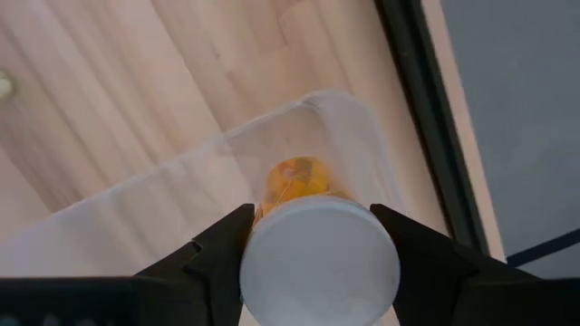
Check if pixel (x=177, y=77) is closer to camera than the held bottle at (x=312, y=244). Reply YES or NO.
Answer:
NO.
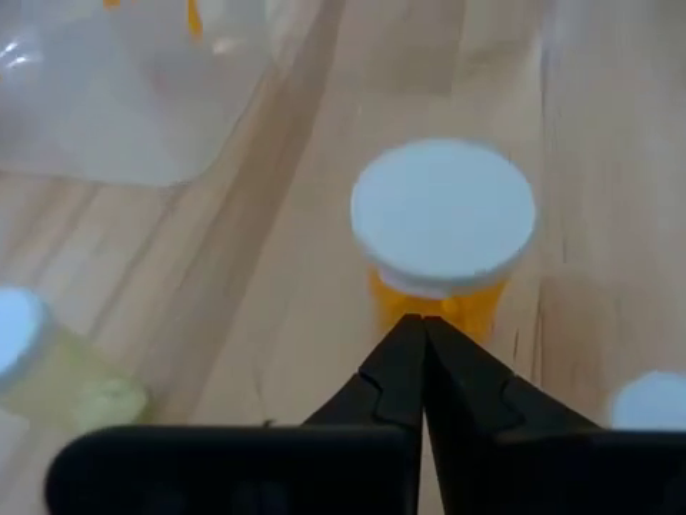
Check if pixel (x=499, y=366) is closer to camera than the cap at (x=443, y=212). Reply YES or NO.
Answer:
YES.
